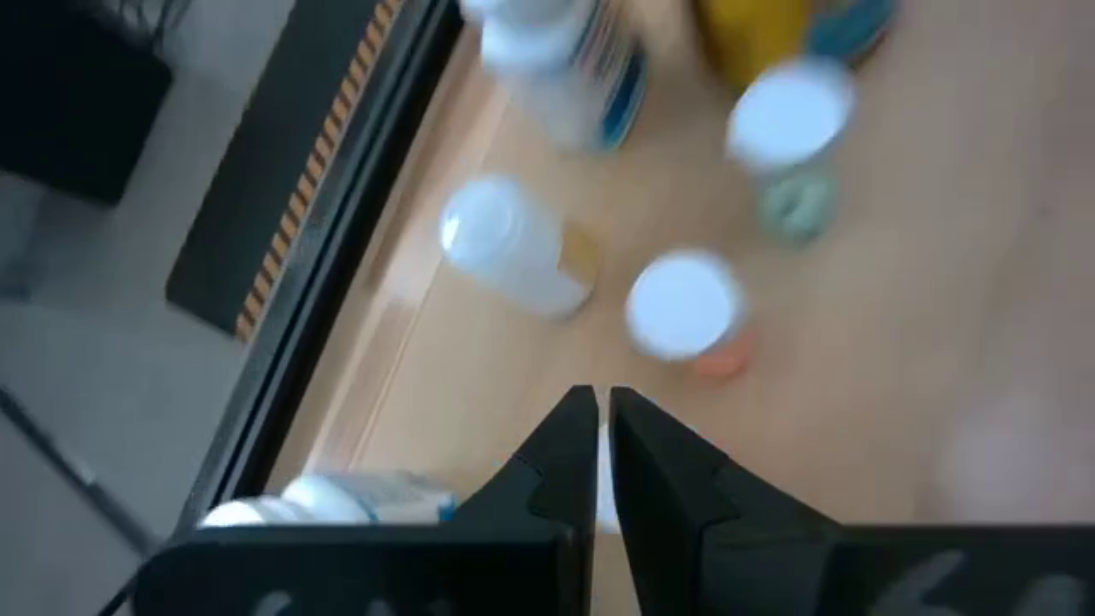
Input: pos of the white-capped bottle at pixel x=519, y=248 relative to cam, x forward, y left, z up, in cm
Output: 17.3, 1.0, 2.0
